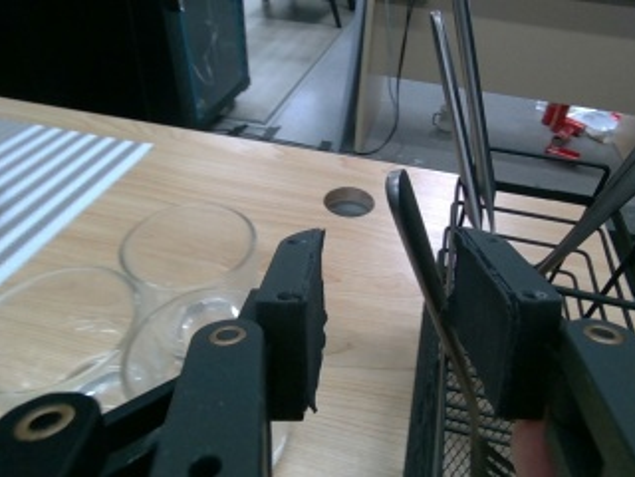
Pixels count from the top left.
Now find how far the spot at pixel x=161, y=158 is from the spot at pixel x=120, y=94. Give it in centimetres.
Best guess: 112.5 centimetres.
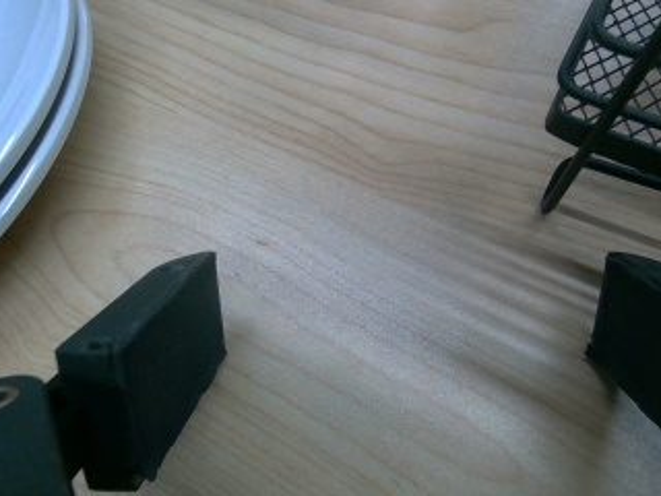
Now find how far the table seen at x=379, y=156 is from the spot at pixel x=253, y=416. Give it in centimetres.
Best guess: 7.4 centimetres.
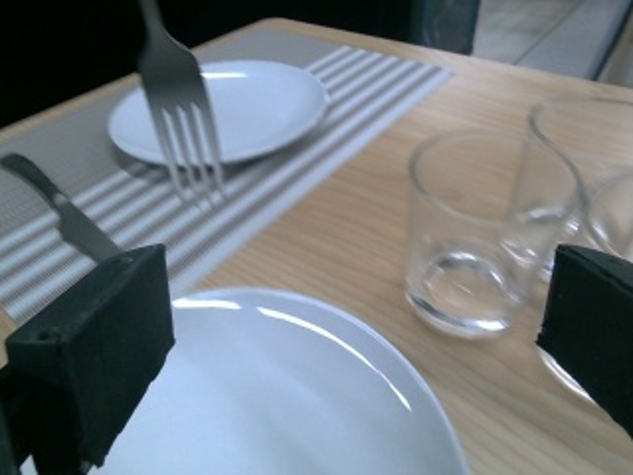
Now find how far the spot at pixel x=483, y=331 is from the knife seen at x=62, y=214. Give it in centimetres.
Best guess: 30.1 centimetres.
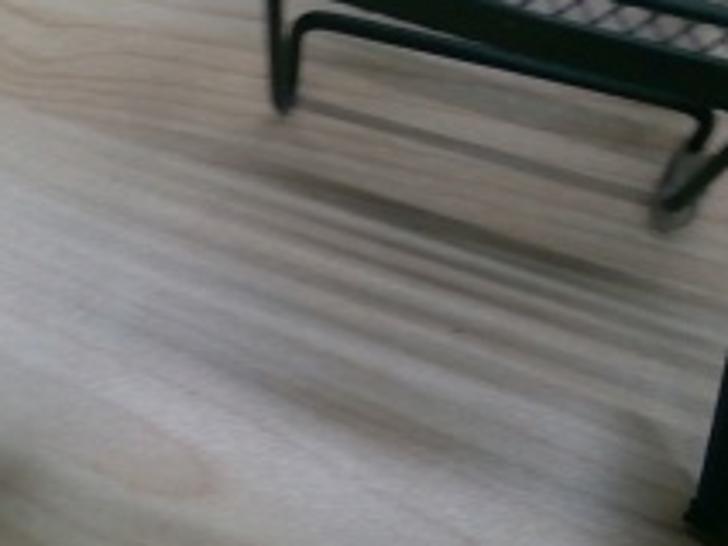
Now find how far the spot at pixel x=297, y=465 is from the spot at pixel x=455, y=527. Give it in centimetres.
Best guess: 2.1 centimetres.
